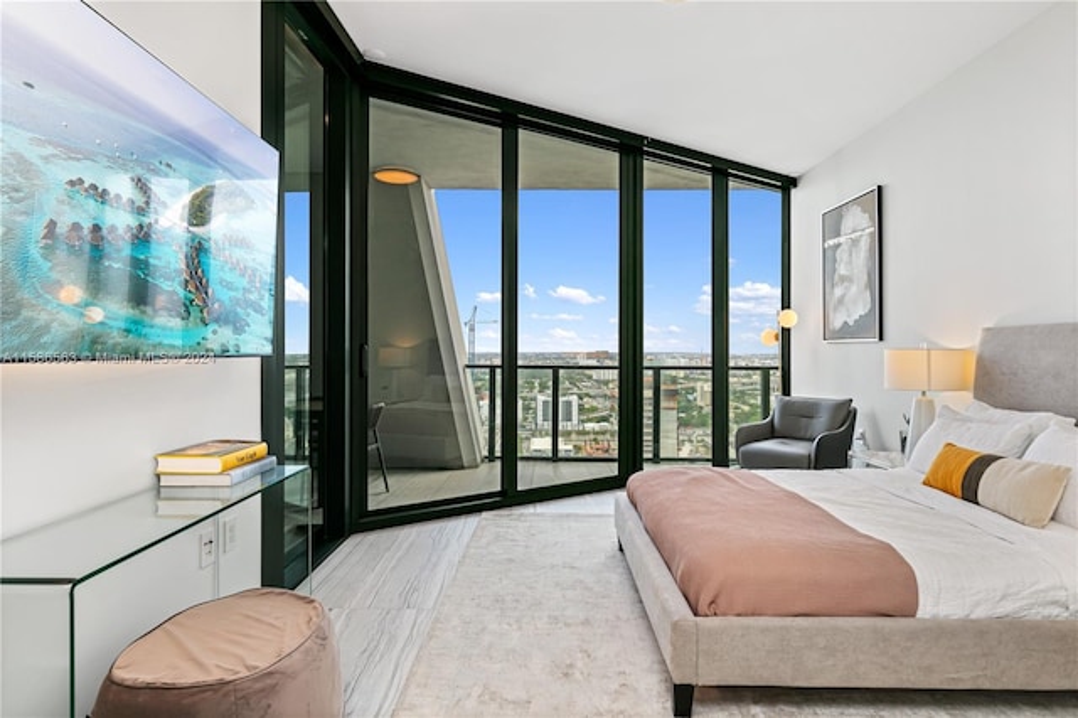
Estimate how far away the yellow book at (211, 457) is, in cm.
197.2
